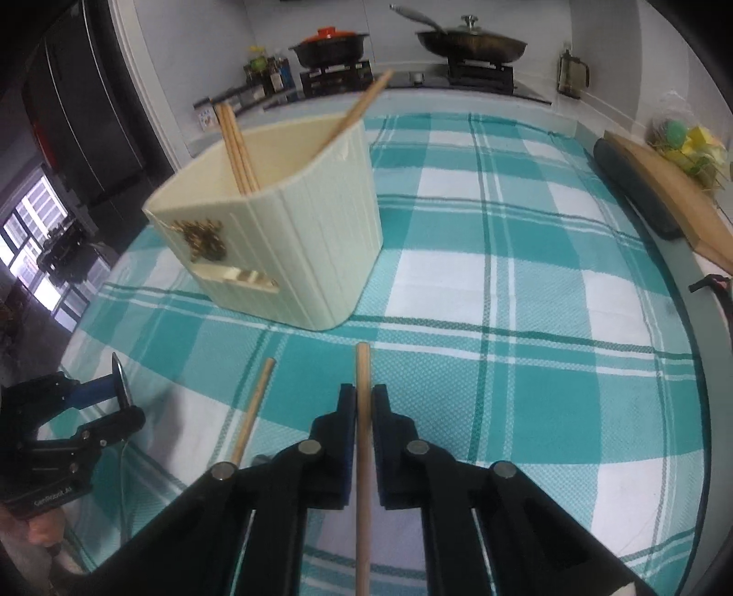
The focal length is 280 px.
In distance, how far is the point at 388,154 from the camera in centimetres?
37.5

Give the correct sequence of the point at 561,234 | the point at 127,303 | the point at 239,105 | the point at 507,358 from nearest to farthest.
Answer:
the point at 507,358 → the point at 561,234 → the point at 127,303 → the point at 239,105

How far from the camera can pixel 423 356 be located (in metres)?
0.188

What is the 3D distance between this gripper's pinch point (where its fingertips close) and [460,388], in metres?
0.077

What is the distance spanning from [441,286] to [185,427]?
0.239 m

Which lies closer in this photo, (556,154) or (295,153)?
(295,153)

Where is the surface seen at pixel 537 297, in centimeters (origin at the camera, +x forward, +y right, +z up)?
(19.8, 14.3, 1.6)

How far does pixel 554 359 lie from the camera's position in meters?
0.167

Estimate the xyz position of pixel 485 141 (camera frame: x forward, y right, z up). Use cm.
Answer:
(37.6, 21.0, 29.7)

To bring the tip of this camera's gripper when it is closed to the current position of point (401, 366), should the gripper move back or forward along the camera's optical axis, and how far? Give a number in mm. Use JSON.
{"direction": "forward", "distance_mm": 58}

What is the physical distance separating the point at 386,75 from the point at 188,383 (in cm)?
29.0

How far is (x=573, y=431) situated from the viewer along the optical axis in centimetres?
13.6

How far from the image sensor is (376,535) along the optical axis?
127mm

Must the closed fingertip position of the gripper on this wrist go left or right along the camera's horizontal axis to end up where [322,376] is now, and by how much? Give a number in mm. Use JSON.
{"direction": "left", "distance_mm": 28}

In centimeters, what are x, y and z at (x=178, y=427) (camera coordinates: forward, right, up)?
(18.3, -15.0, -9.1)

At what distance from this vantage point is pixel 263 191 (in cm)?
11.6

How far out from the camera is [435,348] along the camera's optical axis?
19.0cm

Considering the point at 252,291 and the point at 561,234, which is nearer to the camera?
the point at 252,291

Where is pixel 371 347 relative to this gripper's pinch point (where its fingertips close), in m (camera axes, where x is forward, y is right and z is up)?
(0.071, 0.006, 0.015)

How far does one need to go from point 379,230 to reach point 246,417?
0.187 meters

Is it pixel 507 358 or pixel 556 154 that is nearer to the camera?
pixel 507 358

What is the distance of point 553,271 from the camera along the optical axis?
0.686ft

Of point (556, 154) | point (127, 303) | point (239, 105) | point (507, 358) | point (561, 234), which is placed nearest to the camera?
point (507, 358)

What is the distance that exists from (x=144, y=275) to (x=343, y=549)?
415mm

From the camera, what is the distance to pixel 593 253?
212 mm

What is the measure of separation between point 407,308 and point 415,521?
0.151 meters

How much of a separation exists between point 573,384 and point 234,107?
1003 millimetres
